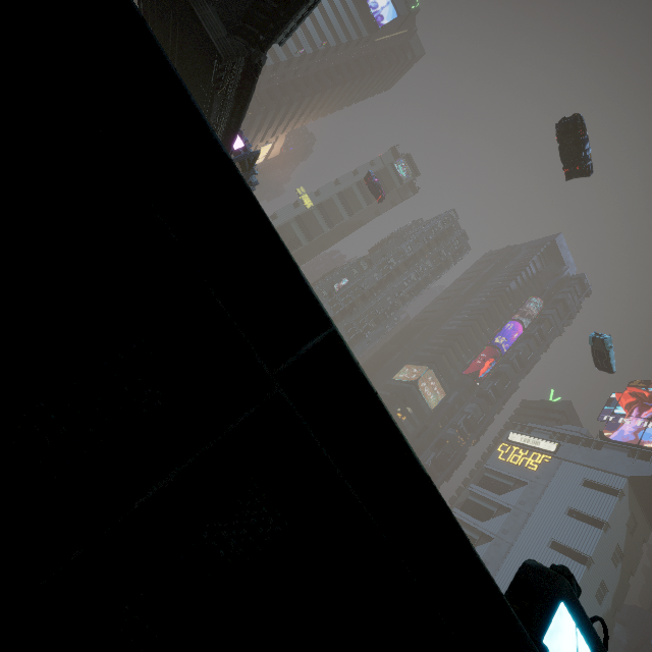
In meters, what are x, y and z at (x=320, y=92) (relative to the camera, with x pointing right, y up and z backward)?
(-1.14, 47.56, -66.31)

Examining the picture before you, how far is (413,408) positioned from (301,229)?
46111 mm

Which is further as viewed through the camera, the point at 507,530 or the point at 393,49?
the point at 393,49

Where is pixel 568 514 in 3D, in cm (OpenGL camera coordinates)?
(3768, -2931, -5056)

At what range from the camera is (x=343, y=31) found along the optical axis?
62.7m

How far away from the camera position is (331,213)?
227 feet

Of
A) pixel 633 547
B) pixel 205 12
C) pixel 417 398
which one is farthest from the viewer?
pixel 417 398

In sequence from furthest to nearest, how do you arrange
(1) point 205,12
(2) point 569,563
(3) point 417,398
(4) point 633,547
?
1. (3) point 417,398
2. (4) point 633,547
3. (2) point 569,563
4. (1) point 205,12

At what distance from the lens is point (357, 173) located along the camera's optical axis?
76.4 m

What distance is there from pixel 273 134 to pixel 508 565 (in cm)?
9116

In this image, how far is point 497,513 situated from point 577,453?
17.8m

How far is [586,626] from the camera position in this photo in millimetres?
2023

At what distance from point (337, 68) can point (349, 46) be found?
491 cm

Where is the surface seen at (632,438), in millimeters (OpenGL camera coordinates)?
(51443, -18917, -54781)

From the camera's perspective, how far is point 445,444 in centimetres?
7031

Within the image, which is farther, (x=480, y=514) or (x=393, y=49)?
(x=393, y=49)

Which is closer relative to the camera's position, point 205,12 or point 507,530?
point 205,12

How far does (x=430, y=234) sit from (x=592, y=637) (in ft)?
273

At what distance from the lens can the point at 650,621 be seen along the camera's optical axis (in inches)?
2687

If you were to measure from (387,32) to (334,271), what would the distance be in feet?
167

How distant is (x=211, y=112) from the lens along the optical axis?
12.7 meters

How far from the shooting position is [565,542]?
4744 cm

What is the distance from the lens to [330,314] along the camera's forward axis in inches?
2539
